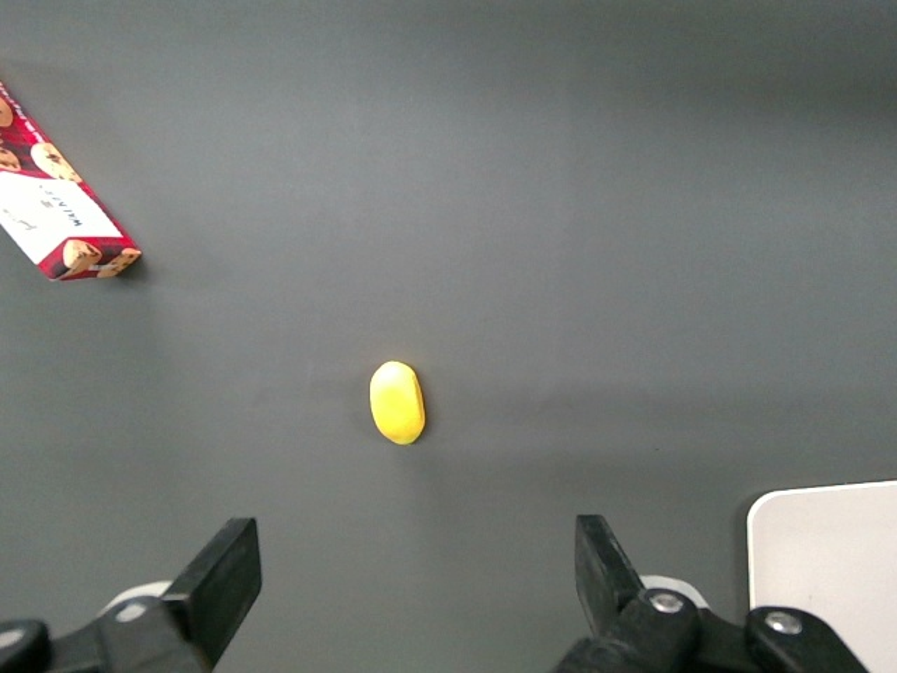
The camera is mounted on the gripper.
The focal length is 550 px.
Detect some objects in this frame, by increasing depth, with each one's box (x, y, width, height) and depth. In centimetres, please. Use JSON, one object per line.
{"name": "red cookie box", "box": [0, 81, 142, 199], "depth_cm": 47.4}
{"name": "yellow plastic egg", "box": [370, 360, 55, 84], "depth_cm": 52.2}
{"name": "white tray", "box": [748, 481, 149, 192], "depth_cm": 57.7}

